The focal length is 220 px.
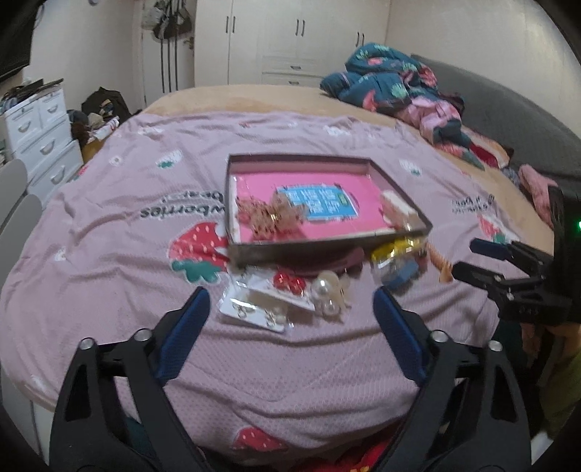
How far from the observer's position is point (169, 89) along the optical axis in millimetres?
2362

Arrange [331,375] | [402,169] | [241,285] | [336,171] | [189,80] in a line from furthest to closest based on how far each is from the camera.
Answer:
[189,80] > [402,169] > [336,171] > [241,285] > [331,375]

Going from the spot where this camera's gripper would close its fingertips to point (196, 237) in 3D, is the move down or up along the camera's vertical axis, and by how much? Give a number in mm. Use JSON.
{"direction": "up", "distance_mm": 26}

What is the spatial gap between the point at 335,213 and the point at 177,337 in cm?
30.8

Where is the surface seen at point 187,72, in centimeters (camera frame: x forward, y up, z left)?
(225.6, 218.9, 140.1)

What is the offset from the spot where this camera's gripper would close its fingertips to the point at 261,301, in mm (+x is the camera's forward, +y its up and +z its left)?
(79, -33, 27)

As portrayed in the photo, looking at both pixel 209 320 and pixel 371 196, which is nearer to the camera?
pixel 209 320

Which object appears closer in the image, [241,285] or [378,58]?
[241,285]

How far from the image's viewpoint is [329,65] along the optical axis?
218.3cm

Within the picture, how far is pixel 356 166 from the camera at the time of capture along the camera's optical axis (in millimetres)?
455

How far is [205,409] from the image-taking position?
0.444 ft

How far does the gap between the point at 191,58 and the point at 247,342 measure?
11.045ft

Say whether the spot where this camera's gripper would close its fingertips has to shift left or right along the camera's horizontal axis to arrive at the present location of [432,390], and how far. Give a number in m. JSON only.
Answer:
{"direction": "right", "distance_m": 0.041}

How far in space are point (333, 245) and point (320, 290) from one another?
0.216 ft

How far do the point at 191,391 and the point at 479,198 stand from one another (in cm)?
74.0

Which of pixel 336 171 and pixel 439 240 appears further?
pixel 336 171

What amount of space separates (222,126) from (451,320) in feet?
2.169

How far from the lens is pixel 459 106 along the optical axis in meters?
1.164

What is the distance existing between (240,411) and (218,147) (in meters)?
0.484

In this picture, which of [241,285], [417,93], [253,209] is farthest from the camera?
[417,93]

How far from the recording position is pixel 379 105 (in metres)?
1.066

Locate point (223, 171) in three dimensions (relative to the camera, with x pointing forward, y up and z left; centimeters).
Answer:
(39.2, 11.0, 12.2)

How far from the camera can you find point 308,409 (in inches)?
5.78

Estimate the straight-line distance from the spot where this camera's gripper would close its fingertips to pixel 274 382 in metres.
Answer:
0.103

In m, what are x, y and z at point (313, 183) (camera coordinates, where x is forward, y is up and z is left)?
(0.404, 0.087, -0.043)

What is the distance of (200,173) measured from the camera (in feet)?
1.223

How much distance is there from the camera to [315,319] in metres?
0.215
